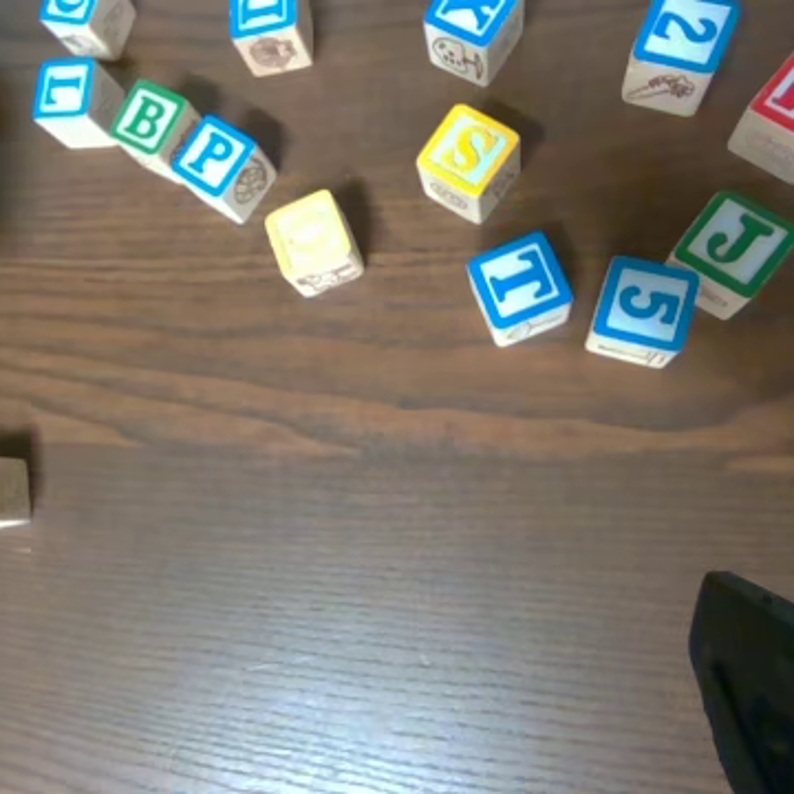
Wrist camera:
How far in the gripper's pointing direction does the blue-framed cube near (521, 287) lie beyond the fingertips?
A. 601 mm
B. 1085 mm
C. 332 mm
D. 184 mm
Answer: D
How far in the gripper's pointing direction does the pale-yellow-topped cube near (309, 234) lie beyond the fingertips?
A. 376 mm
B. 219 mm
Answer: B
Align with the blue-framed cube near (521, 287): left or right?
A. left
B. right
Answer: B
